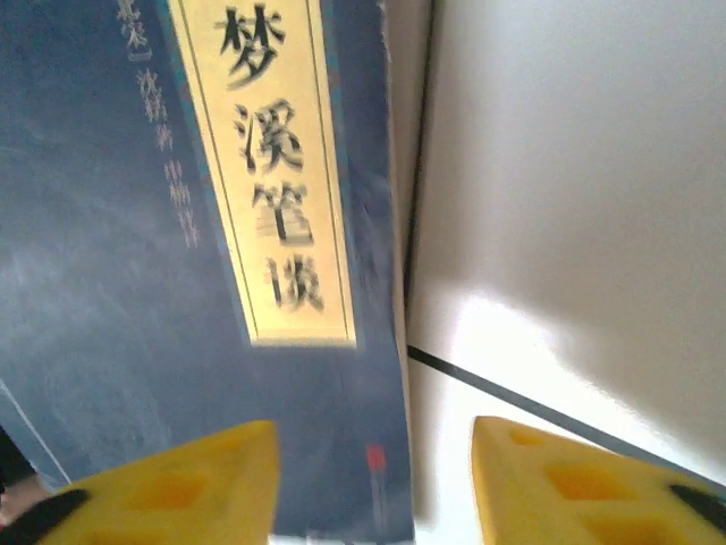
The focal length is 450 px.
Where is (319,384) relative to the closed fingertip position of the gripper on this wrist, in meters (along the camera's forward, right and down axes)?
(0.032, -0.014, -0.005)

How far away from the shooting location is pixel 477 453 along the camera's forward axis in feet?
0.307

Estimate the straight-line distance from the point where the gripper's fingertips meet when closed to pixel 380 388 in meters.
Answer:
0.030

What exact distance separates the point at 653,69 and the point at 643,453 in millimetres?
79

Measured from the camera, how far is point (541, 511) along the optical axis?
6.1cm

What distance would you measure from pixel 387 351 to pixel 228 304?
0.044 meters

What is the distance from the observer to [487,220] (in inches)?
4.26

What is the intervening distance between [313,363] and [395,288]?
0.033 meters

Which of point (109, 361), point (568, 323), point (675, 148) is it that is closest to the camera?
point (675, 148)

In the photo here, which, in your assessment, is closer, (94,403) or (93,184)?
(93,184)

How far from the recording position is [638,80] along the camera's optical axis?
0.269 feet

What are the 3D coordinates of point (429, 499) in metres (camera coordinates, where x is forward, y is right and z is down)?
(0.145, 0.022, 0.072)

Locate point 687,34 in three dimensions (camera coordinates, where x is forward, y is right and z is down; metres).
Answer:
(0.076, 0.056, -0.041)

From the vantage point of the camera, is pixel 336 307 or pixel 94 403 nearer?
pixel 336 307

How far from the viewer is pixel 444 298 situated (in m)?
0.122

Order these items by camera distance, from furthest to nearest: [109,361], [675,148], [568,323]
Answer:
1. [109,361]
2. [568,323]
3. [675,148]

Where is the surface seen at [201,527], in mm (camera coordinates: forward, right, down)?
(58, -21, 33)

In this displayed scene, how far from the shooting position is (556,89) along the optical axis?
0.299 ft

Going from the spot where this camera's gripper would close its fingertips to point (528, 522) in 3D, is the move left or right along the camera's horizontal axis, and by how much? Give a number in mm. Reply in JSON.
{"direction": "right", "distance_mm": 23}

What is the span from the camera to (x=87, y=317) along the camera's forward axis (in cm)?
12.0

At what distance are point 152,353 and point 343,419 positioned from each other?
0.186 ft

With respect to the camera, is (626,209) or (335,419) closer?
(626,209)

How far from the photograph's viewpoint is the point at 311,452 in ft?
0.446

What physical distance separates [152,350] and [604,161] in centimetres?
12.0

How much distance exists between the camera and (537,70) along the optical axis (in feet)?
0.304

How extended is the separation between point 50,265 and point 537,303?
0.120 meters

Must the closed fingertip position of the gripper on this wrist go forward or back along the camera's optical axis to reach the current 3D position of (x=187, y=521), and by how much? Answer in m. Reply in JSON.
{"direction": "back", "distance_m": 0.036}
